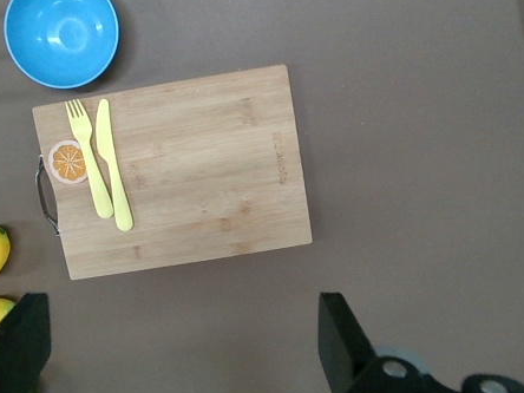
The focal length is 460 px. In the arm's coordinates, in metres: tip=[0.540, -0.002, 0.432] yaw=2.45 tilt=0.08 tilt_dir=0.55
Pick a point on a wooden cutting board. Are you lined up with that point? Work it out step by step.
Wooden cutting board: at (208, 145)
Going straight down, the gripper lands at: (214, 125)
Error right in the picture ≈ -0.009 m
Error up in the picture ≈ -0.027 m
Picture right, in the arm's axes = (cos(yaw), sin(yaw)) = (cos(2.45), sin(2.45)) = (-0.770, 0.638)
Picture up, in the arm's axes = (-sin(yaw), cos(yaw)) = (-0.638, -0.770)
Move = error right × picture right + error up × picture up = -0.009 × (-0.770, 0.638) + (-0.027) × (-0.638, -0.770) = (0.024, 0.015) m
Goal = tip + move = (0.540, -0.002) + (0.024, 0.015) = (0.564, 0.013) m
Distance to move = √(0.024² + 0.015²) = 0.028 m
Lined up (within 0.02 m)? 0.028 ≥ 0.02, so no
